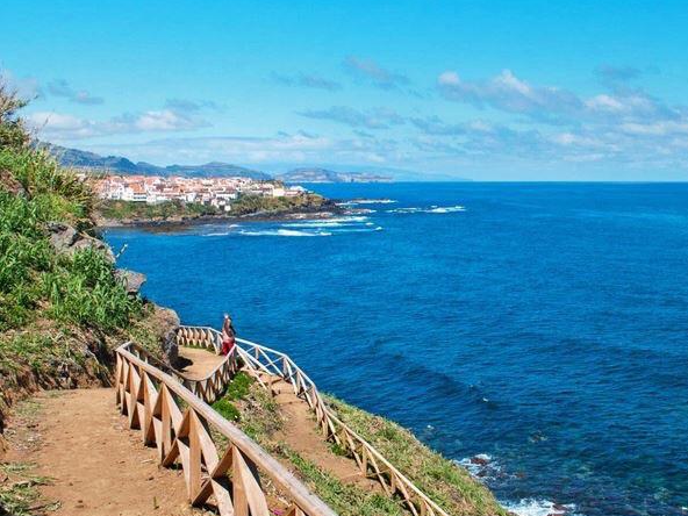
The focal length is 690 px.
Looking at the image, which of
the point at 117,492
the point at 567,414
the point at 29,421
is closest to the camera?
the point at 117,492

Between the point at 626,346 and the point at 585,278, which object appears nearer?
the point at 626,346

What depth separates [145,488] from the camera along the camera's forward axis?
9.41 meters

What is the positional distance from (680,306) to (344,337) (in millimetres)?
28111

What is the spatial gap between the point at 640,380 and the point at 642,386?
1070 mm

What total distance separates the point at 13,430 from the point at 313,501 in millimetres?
7789

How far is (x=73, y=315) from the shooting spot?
56.4 ft

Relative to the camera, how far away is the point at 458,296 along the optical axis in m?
63.2

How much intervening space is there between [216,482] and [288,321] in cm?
4740

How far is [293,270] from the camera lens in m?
78.7

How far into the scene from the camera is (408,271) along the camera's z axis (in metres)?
77.7

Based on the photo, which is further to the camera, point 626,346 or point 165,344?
point 626,346

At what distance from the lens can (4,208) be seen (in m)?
20.3

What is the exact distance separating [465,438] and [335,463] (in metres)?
12.4

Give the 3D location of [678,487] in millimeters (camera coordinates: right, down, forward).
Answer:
(13056, 9002, 25660)

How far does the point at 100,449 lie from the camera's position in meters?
10.9

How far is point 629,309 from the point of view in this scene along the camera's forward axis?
54.3 meters

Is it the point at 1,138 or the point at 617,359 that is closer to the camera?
the point at 1,138

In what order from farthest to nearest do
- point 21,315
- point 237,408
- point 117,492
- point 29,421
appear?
1. point 237,408
2. point 21,315
3. point 29,421
4. point 117,492

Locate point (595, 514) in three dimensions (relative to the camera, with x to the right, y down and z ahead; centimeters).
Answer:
(931, 950, 2465)

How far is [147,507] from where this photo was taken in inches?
348

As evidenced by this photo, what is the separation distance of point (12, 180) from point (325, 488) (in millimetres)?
15156

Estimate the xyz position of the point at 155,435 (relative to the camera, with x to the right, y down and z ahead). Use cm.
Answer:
(-282, 269, 1092)
